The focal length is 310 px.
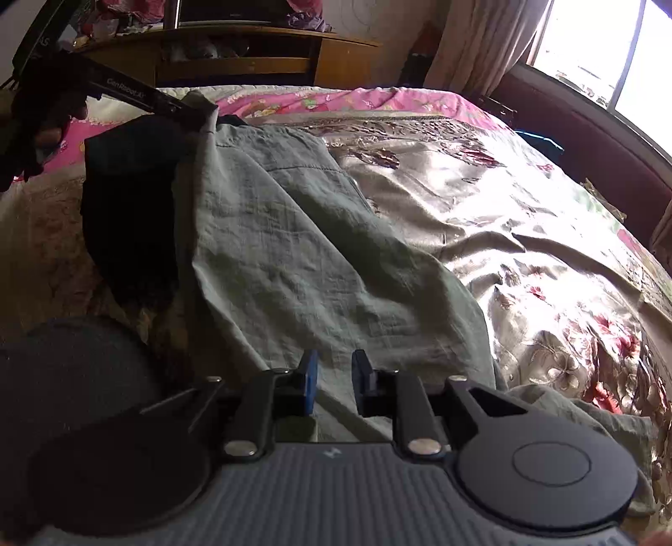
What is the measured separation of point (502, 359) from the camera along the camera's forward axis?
0.247 meters

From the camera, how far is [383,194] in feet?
1.179

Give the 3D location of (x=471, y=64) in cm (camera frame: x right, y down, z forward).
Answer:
(96.0, -150.0, 160.0)

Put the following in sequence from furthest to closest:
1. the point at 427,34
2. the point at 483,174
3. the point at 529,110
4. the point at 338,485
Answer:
the point at 427,34 → the point at 529,110 → the point at 483,174 → the point at 338,485

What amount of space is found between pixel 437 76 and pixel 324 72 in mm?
1178

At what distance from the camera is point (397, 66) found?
1968 mm

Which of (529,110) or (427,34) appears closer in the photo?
(529,110)

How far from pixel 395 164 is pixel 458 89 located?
1913 mm

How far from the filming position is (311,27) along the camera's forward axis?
0.997 m

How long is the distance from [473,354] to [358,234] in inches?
5.21

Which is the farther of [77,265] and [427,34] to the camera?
[427,34]

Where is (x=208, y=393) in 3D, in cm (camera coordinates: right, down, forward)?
(-3.3, 3.0, 7.6)

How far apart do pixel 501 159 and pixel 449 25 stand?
1833 millimetres

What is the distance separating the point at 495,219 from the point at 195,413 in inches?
17.97

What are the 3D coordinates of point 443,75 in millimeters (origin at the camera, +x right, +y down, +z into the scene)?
(795, -1485, 1770)

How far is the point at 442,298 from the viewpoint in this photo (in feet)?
0.716

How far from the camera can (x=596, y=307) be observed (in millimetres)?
332

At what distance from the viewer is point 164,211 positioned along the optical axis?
0.765 ft

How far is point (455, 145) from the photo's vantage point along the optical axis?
24.31 inches

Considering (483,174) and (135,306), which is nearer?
(135,306)

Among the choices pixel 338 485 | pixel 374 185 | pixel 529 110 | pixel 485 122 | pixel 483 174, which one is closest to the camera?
pixel 338 485

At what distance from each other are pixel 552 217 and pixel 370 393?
603mm

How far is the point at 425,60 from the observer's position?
1.838 m
